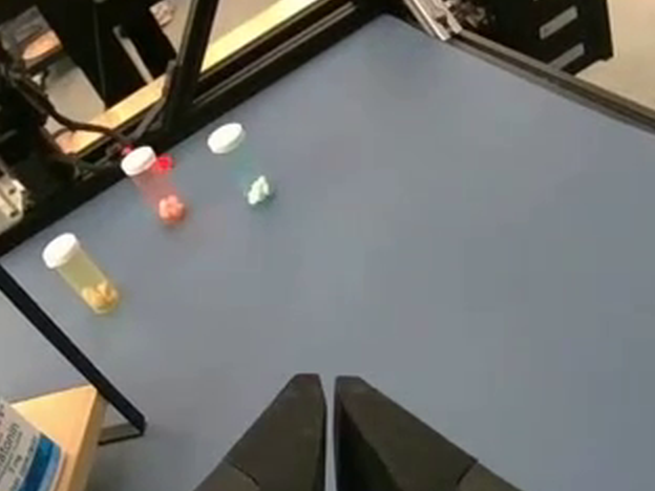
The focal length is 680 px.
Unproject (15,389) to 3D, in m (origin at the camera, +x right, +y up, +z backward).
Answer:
(-0.230, -0.106, -0.476)

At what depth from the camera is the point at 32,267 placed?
596mm

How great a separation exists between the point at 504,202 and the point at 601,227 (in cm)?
6.1

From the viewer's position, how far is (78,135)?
0.709 meters

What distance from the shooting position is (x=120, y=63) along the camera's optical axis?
1.058 meters

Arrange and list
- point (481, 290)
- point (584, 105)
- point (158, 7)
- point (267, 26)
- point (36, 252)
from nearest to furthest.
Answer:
point (481, 290) < point (584, 105) < point (36, 252) < point (267, 26) < point (158, 7)

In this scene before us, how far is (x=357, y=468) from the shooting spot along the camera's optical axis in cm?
8.4

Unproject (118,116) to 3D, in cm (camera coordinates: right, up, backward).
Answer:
(-24.0, 14.7, -76.7)

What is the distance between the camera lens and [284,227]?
1.614 ft

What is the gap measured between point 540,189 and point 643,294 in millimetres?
101

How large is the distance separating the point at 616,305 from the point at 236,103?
0.423 metres

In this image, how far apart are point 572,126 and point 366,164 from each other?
0.462ft

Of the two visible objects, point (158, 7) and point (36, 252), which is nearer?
point (36, 252)

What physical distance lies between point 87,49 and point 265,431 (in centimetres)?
106.0

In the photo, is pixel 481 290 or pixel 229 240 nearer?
pixel 481 290

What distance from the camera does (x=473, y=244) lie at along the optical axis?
0.411 meters

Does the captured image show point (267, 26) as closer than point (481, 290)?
No

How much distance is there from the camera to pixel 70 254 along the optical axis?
18.33 inches

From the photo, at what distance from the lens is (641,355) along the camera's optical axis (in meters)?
0.321

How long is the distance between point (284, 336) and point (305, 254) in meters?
0.071

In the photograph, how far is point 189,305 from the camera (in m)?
0.468

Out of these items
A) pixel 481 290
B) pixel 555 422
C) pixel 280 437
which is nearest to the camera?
pixel 280 437

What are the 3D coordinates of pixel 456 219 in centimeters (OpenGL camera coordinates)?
(7.9, 1.6, -43.3)
